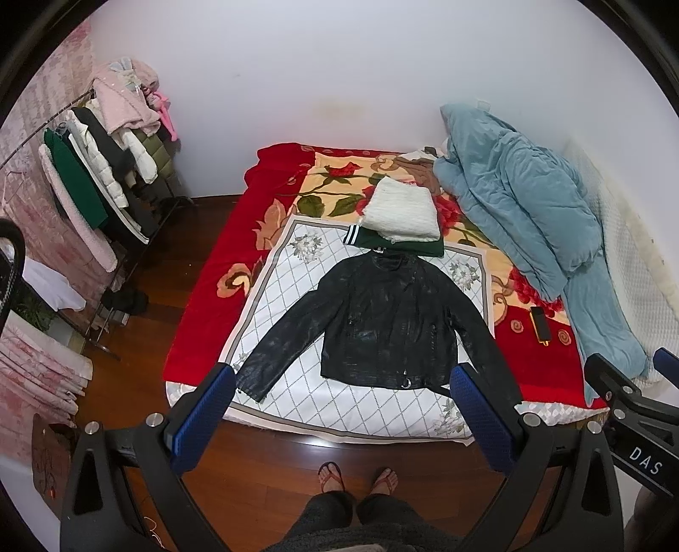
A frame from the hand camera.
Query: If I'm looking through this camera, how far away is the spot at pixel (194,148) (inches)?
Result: 59.9
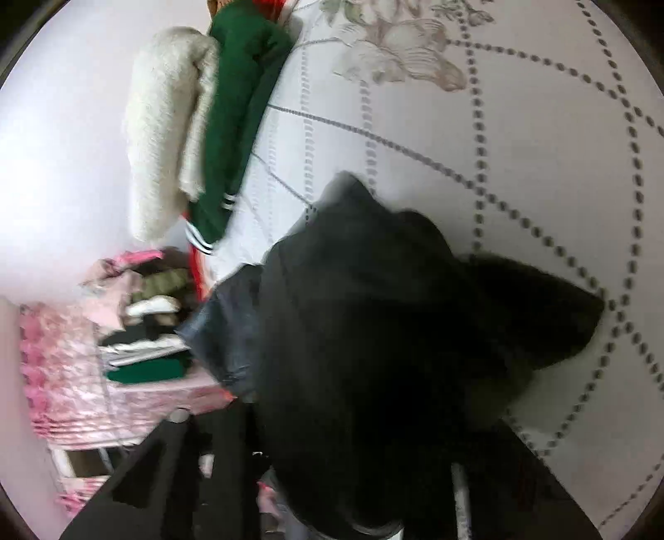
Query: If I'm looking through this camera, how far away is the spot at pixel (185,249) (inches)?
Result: 70.4
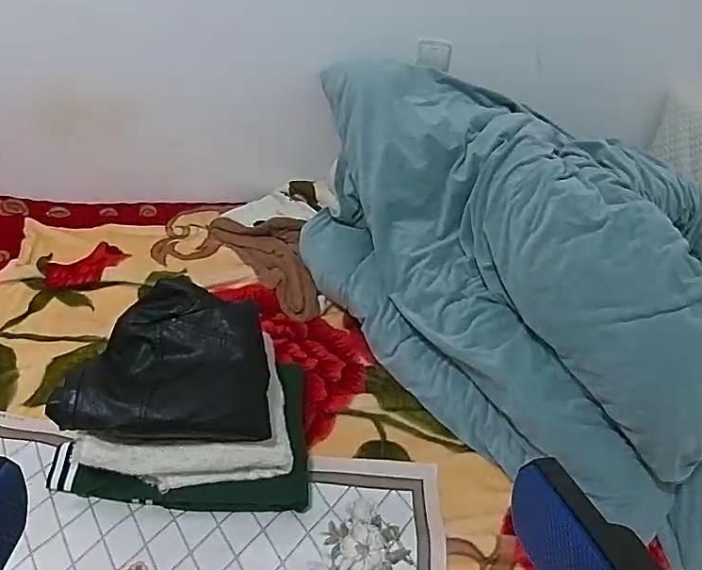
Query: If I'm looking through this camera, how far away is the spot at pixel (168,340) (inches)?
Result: 30.7
